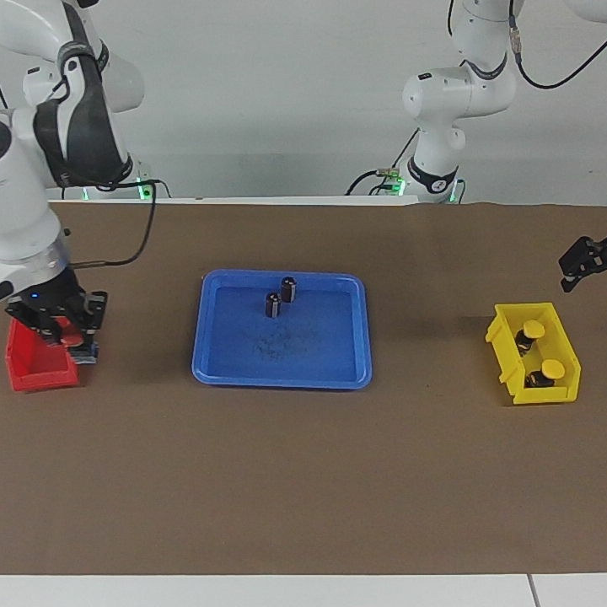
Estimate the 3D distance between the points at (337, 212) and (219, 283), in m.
0.348
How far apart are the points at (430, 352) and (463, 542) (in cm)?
34.5
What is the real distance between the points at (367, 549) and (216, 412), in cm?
33.5
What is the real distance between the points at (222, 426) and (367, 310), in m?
0.377
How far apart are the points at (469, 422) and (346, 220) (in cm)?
53.2
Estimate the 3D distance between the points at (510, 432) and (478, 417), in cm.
5.8
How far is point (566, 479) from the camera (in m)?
0.871
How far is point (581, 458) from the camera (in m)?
0.896
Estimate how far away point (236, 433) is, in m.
0.907
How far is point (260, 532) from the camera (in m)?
0.818
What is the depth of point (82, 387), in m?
0.953
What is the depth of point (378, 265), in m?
1.137
